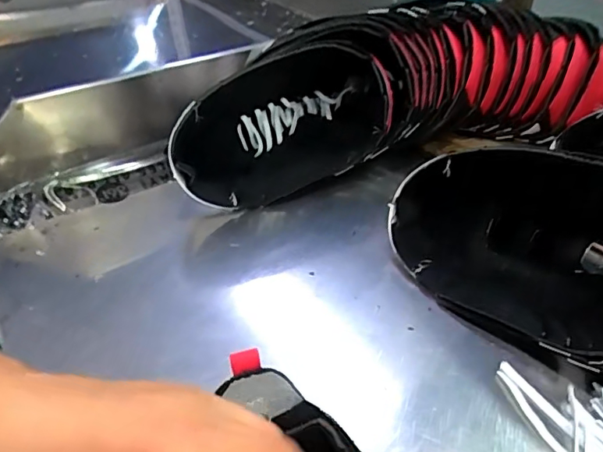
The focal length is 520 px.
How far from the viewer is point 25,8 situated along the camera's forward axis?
5.687 ft

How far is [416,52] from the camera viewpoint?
57.8 centimetres

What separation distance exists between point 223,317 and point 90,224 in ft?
0.624

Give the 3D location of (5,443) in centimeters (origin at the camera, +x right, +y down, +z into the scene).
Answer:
(-10.1, 7.4, 17.8)

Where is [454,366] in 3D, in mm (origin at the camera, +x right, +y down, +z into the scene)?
(116, 107, 385)

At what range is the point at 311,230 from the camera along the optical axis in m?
0.548

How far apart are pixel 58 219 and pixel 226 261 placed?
0.196 metres

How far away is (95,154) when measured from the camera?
0.628 meters

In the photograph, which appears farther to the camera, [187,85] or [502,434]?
[187,85]

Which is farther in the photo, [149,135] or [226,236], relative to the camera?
[149,135]

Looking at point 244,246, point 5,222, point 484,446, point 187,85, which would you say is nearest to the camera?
point 484,446

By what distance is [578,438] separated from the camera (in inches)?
12.94

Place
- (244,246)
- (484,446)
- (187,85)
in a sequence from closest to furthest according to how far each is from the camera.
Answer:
(484,446) < (244,246) < (187,85)

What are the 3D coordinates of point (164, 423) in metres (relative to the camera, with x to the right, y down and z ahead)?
(-0.049, 0.072, 0.187)

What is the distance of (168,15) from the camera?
7.214 ft

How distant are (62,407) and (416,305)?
0.309 metres

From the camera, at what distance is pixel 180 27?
7.145 ft

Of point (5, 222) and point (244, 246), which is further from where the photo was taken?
point (5, 222)

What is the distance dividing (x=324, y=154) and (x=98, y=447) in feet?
1.508

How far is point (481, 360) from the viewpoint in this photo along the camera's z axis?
1.268ft

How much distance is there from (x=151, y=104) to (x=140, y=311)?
0.311m

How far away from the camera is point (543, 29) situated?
585 mm

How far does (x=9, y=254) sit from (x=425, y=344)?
0.410 meters
